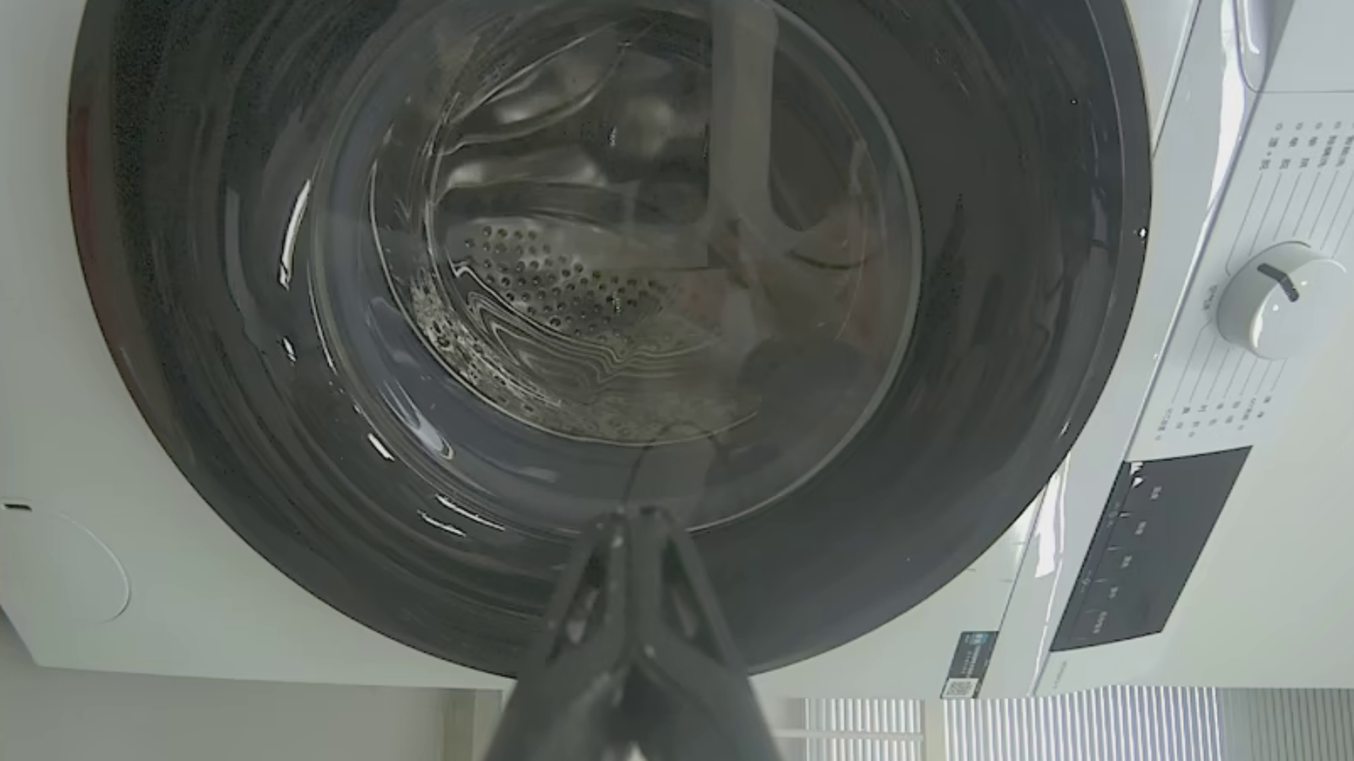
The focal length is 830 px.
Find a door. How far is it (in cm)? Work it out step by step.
Pixel: (213, 410)
Endpoints: (88, 288), (1137, 288)
Span in pixels = 1137 − 88 = 1049 px
Actual span ≈ 50.3 cm
Distance from the camera = focal length × actual span ÷ span in pixels = 830 × 50.3 ÷ 1049 = 39.8 cm
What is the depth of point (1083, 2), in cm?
32.3
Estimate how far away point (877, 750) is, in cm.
201.9
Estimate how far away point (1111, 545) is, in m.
0.528
